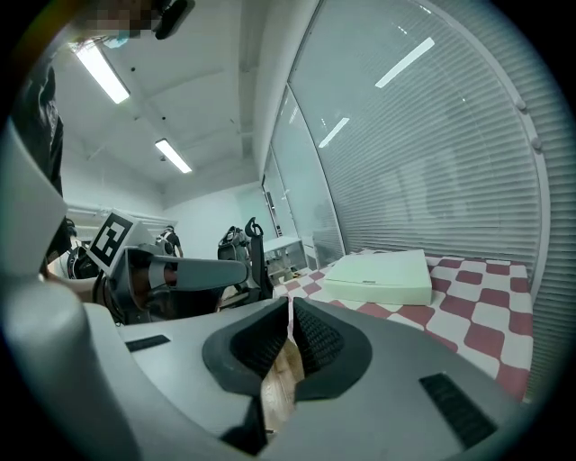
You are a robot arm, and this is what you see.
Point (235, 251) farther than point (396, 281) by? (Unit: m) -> 1.46 m.
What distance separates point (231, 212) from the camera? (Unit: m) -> 3.68 m.
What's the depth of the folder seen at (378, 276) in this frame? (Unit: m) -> 0.34 m.
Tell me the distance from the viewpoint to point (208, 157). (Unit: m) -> 3.15 m.
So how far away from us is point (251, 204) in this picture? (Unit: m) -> 3.76 m.
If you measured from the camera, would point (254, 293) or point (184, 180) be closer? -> Point (254, 293).
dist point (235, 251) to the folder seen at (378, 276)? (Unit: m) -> 1.72 m.
